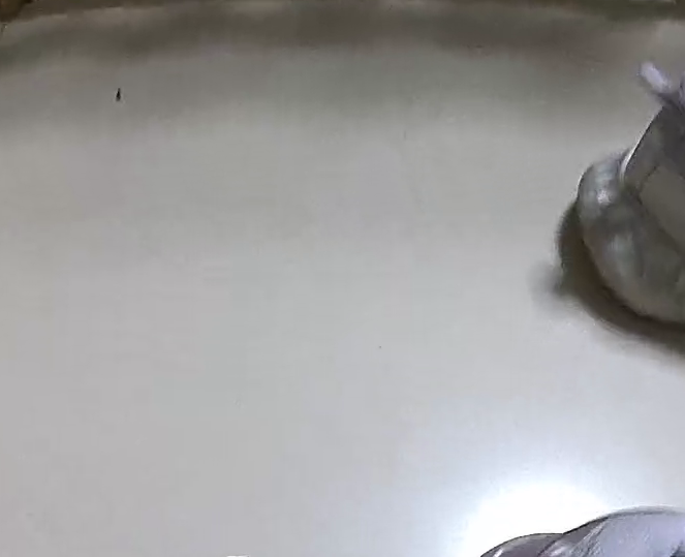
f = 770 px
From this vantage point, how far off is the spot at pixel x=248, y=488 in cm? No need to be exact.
about 23 cm

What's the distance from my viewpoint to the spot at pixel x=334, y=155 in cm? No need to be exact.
about 31 cm

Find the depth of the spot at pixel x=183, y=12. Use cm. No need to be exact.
about 38 cm

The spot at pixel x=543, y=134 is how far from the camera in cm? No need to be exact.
about 32 cm

